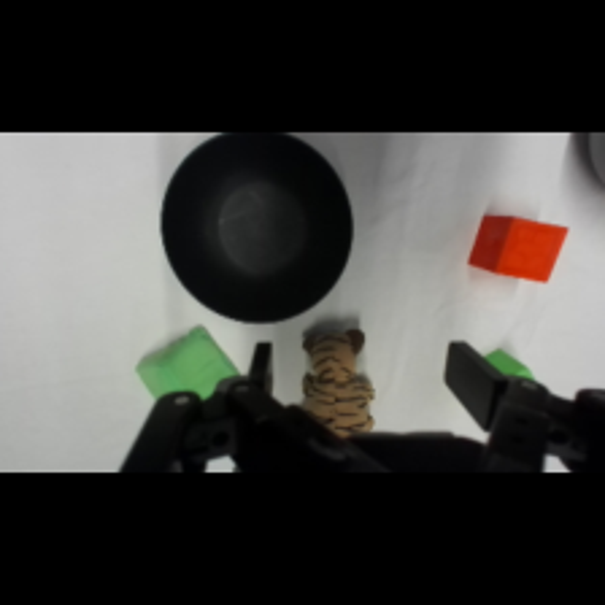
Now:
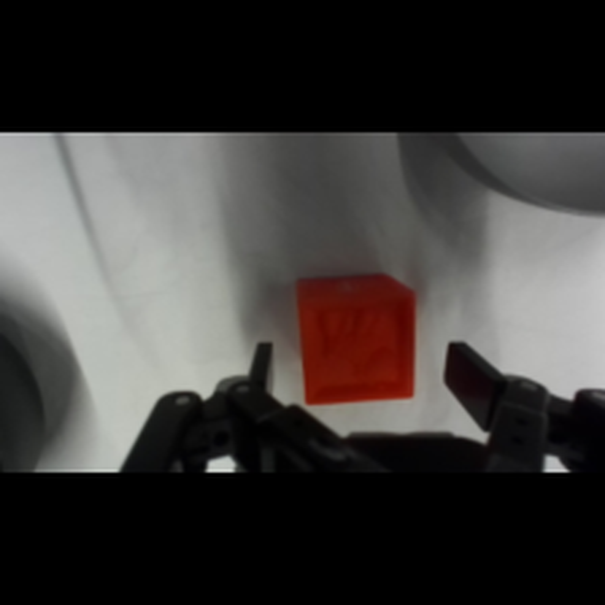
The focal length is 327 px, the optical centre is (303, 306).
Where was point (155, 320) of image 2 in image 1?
[398, 216]
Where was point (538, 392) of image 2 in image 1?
on the gripper
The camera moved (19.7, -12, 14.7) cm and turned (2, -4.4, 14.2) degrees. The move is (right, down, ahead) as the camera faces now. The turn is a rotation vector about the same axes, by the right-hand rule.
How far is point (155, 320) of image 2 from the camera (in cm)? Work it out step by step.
In image 1: (398, 216)
Lens distortion: small
With the camera's turn undone = (398, 216) rotated by (-2, 4.4, -14.2) degrees = (400, 202)
Parallax in x = 400 - 155 = 245 px
Pixels from centre = 400 - 303 = 97 px
Depth = (focal length × move right - pixels from centre × move ahead) / parallax = (327 × 19.7 - 97 × 14.7) / 245 = (6441.9 - 1425.9) / 245 = 5016 / 245 = 20.5 cm
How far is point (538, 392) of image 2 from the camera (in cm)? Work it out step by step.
In image 1: it moves with the camera, so can't triangulate
Depth by eye ≈ 10.5 cm
